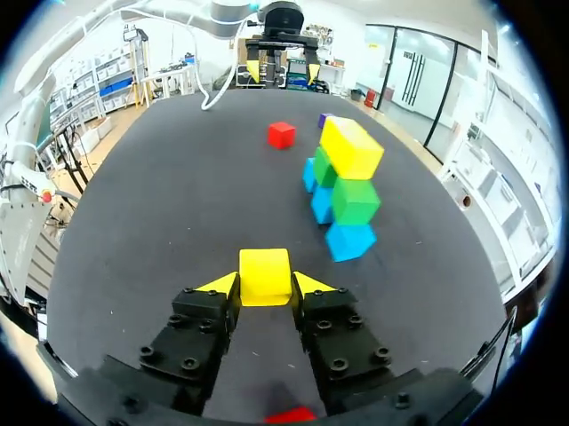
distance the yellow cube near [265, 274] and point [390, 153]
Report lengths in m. ~0.364 m.
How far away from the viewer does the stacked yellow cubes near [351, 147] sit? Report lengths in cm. ~12.5 cm.
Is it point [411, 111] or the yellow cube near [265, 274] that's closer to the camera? The yellow cube near [265, 274].
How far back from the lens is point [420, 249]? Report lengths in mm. ~170 mm.
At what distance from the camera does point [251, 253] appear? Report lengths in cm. ~11.0 cm.
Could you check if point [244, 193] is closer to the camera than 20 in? Yes.
